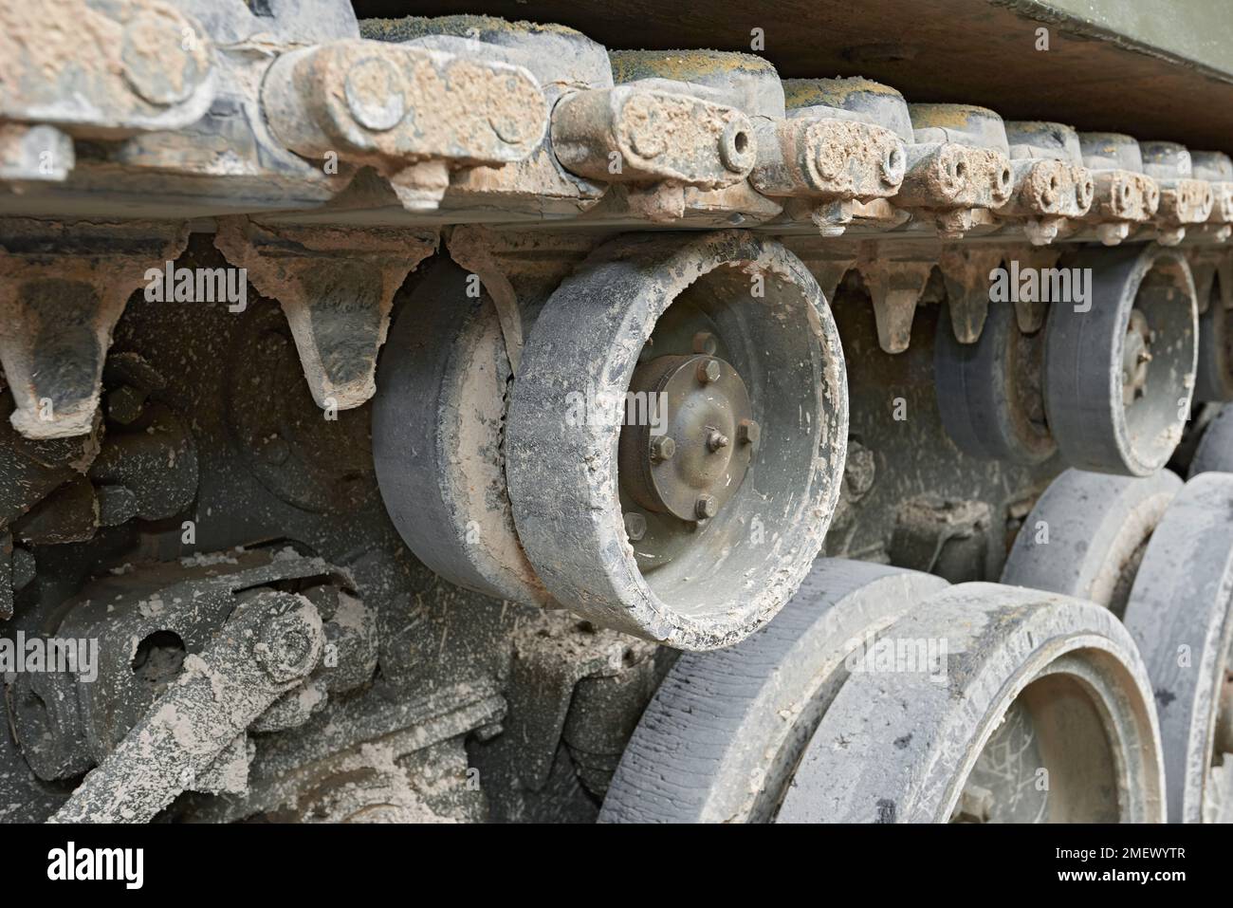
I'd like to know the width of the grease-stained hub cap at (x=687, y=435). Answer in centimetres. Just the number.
13.7

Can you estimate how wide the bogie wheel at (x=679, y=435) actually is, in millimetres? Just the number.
337

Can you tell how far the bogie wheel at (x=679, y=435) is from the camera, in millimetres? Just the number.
1465

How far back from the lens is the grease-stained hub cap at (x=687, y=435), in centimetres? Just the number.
146.7

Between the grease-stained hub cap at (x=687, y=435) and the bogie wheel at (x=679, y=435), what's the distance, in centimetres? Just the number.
0.7

